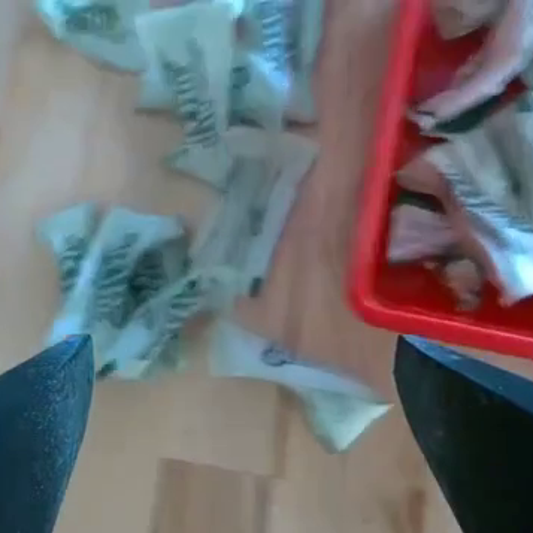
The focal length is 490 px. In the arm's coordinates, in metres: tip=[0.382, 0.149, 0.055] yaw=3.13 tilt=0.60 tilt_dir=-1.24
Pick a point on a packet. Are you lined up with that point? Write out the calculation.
Packet: at (344, 405)
Going straight down, the gripper lands at: (273, 358)
Gap right in the picture ~ 0.023 m
Gap up in the picture ~ -0.016 m
Picture right, in the arm's axes = (cos(yaw), sin(yaw)) = (cos(3.13), sin(3.13)) = (-1.000, 0.012)
Picture up, in the arm's axes = (-sin(yaw), cos(yaw)) = (-0.012, -1.000)
Move = gap right * picture right + gap up * picture up = 0.023 * (-1.000, 0.012) + (-0.016) * (-0.012, -1.000) = (-0.023, 0.016) m
Target = tip + move = (0.382, 0.149) + (-0.023, 0.016) = (0.359, 0.165) m
Length of the move = sqrt((-0.023)**2 + 0.016**2) = 0.028 m
Lined up (within 0.02 m)? 0.028 >= 0.02, so no
